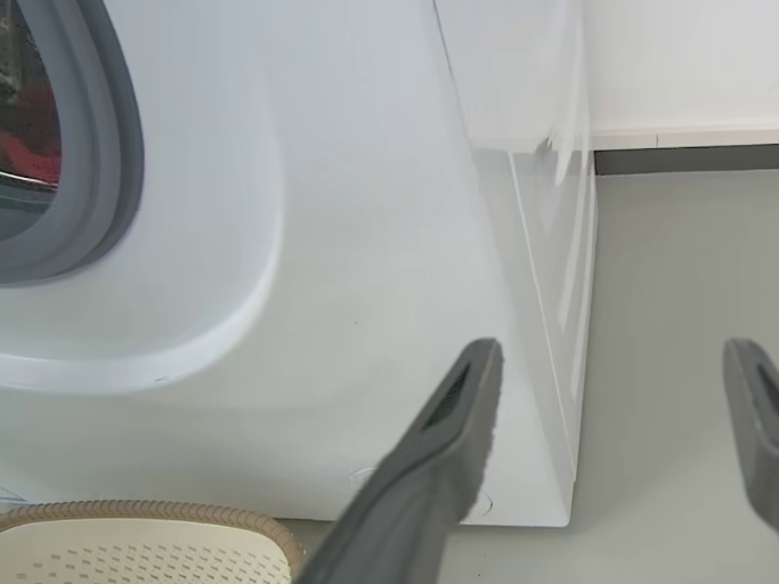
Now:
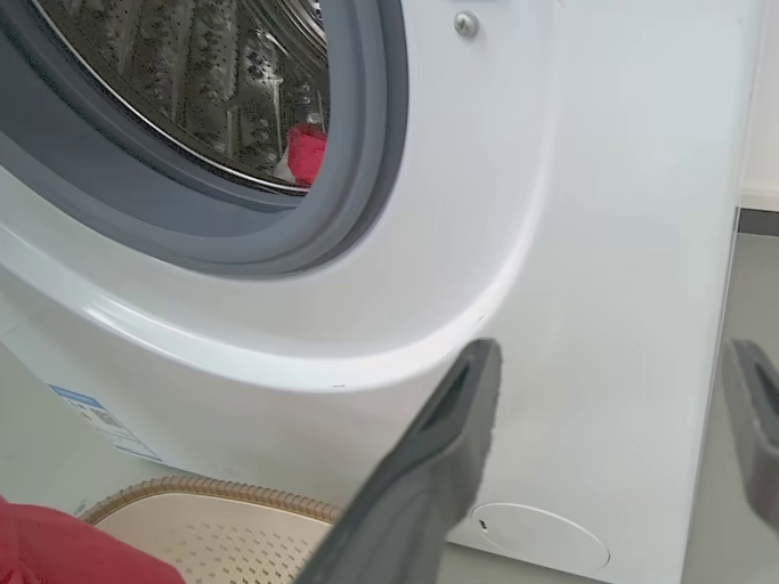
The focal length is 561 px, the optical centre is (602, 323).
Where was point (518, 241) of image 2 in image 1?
[274, 192]
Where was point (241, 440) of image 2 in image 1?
[86, 459]
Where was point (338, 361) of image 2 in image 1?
[153, 354]
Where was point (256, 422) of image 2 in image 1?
[92, 436]
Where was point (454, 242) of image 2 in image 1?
[223, 206]
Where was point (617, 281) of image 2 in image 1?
[383, 218]
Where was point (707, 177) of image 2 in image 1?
[426, 95]
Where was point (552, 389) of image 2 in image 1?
[367, 342]
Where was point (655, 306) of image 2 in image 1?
[429, 238]
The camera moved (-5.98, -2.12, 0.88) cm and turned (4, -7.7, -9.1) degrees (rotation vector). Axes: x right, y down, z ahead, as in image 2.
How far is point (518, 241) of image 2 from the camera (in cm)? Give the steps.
In image 1: (274, 192)
Lens distortion: small
With the camera's turn undone = (274, 192) rotated by (-4, 7.7, 9.1) degrees = (392, 199)
Shift in x = 392 − 518 = -126 px
Pixels from centre = 392 − 602 = -210 px
Depth = (focal length × move right − pixels from centre × move ahead) ÷ shift = (561 × (-5.98) − (-210) × 0.88) ÷ (-126) = (-3354.78 − (-184.8)) ÷ (-126) = -3169.98 ÷ (-126) = 25.2 cm
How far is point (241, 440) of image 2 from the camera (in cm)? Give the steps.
In image 1: (86, 459)
Lens distortion: too large to triangulate
Depth by eye ≈ 46.9 cm
